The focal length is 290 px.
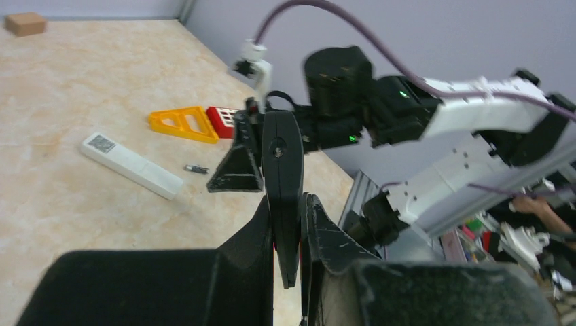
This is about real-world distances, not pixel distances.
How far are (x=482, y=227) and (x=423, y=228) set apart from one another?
0.351 meters

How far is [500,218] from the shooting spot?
1.285 meters

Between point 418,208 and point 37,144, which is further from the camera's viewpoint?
point 418,208

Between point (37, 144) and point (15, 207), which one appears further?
point (37, 144)

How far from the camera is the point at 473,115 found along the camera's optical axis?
0.378 m

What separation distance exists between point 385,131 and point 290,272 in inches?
10.19

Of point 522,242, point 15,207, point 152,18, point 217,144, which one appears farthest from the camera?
point 522,242

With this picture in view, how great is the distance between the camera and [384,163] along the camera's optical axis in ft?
2.913

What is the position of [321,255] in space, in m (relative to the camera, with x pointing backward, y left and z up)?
(-0.081, -0.008, -0.025)

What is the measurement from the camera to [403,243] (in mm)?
802

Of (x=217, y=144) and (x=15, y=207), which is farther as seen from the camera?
(x=217, y=144)

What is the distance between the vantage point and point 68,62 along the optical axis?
0.520 meters

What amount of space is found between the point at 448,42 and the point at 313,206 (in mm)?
740

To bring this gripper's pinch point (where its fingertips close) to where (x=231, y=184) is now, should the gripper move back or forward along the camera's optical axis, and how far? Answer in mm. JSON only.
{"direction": "forward", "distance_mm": 236}

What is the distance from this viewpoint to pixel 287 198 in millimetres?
99

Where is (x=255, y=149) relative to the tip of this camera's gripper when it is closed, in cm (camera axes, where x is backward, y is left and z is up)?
(-19.9, 4.5, 3.5)

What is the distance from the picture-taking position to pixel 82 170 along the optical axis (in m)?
0.412

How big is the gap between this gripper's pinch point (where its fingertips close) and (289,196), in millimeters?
51

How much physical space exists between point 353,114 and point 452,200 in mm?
670

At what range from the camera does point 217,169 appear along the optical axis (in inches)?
15.01

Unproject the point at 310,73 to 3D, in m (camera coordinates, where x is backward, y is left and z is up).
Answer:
(-0.295, -0.017, 0.090)

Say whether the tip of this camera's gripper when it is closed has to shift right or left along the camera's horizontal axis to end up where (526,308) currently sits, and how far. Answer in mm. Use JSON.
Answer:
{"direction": "right", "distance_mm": 25}

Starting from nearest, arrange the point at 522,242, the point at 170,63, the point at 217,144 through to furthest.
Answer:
the point at 217,144 → the point at 170,63 → the point at 522,242

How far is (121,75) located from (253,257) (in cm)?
63.1

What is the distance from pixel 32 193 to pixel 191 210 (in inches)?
7.85

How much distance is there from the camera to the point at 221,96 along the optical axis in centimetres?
73.4

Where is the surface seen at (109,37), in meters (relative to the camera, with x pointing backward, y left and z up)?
(-0.628, 0.398, 0.271)
